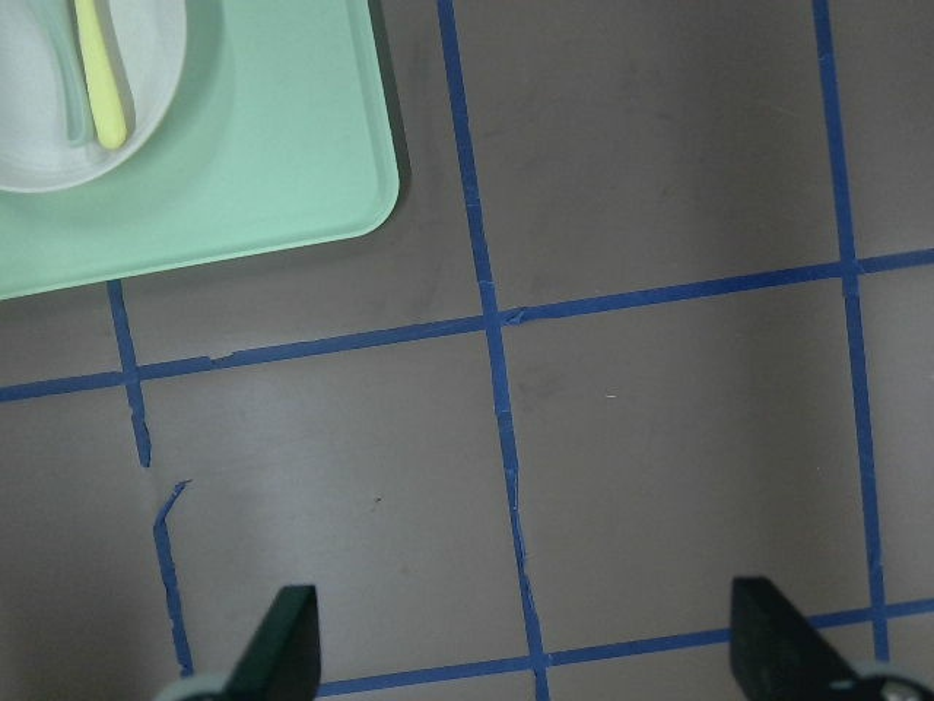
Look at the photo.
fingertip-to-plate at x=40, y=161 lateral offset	296 mm left
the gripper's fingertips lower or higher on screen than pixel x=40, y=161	lower
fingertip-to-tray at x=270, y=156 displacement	144 mm left / 155 mm up / 297 mm forward
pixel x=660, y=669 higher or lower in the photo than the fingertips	lower
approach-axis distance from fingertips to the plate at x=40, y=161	296 mm
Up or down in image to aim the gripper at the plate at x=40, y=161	up
